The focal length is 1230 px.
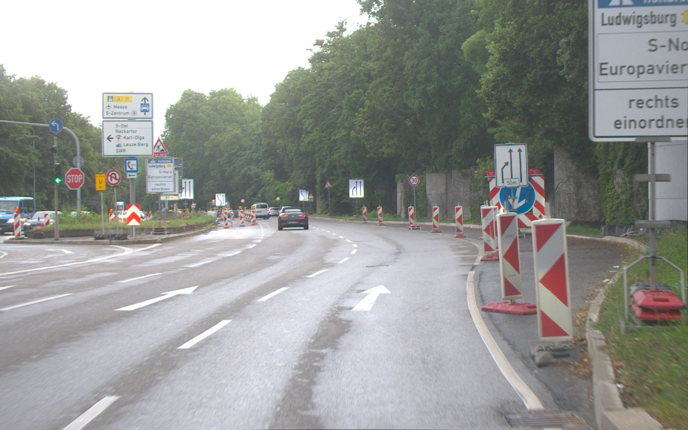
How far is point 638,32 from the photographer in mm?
12198

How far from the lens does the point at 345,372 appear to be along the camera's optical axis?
33.6 feet

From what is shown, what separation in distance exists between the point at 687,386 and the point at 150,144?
4420cm

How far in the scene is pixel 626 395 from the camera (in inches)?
327

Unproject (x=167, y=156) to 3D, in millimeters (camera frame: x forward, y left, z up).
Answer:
(55358, 7831, 2451)

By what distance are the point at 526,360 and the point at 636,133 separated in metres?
2.69

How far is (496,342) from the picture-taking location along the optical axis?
40.9 ft

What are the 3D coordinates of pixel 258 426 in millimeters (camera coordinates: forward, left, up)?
(7977, 542, -1397)

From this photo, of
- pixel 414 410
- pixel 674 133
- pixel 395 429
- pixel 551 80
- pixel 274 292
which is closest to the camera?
pixel 395 429

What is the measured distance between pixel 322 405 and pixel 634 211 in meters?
39.7

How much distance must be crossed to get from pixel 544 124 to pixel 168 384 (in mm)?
46582

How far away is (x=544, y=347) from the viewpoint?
11024 millimetres

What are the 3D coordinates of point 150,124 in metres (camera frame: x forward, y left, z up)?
(50.90, 7.93, 3.55)

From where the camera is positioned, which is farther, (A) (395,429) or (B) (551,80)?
(B) (551,80)

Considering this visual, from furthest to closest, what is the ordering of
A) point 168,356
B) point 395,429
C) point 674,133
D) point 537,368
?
point 674,133, point 168,356, point 537,368, point 395,429

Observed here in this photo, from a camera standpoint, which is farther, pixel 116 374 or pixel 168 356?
pixel 168 356

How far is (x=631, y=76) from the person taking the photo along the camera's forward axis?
1224cm

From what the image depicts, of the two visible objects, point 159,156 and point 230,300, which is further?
point 159,156

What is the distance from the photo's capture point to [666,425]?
7336 millimetres

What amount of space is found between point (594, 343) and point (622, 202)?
3683cm

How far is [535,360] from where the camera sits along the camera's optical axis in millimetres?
10954

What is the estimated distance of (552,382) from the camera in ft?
31.7

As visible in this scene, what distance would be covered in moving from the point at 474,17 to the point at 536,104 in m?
25.8
